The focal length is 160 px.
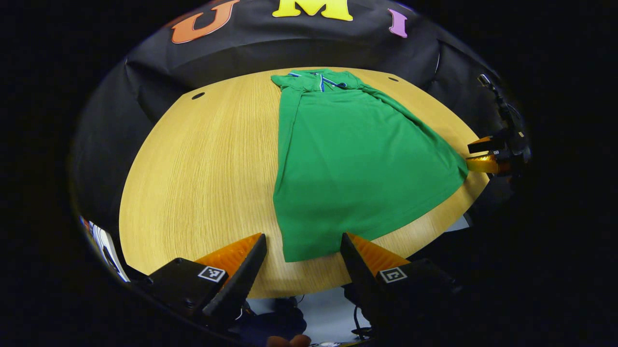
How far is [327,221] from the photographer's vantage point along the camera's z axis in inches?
6.17

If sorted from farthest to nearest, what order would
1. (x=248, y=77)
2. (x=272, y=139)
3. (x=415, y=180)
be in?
(x=248, y=77) → (x=272, y=139) → (x=415, y=180)

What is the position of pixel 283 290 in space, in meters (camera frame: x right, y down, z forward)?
(-0.025, 0.134, 0.114)

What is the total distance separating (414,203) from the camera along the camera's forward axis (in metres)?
0.165

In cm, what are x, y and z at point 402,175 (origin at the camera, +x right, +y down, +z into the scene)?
(13.1, -0.1, 18.5)

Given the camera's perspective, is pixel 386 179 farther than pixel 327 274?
Yes

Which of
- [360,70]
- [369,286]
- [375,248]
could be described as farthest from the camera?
[360,70]

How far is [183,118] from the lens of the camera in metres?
0.289

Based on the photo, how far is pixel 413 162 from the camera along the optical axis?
0.197 metres

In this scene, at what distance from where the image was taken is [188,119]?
283 mm

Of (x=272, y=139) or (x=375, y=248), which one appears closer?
(x=375, y=248)

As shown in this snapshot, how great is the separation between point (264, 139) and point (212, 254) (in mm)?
195

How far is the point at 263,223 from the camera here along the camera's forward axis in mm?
157

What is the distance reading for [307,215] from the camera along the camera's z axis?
0.525 ft

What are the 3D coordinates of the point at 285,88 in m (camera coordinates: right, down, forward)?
(-0.055, -0.241, 0.317)

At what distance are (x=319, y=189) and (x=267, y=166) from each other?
0.079 meters

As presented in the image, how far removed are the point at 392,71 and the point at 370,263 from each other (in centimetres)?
95.5

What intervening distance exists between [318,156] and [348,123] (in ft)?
0.328

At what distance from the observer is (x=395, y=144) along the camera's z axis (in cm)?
21.6

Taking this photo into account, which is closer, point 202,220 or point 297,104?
point 202,220

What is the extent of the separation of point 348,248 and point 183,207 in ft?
0.702

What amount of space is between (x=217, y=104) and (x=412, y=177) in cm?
46.1

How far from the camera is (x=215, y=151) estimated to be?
0.712 ft
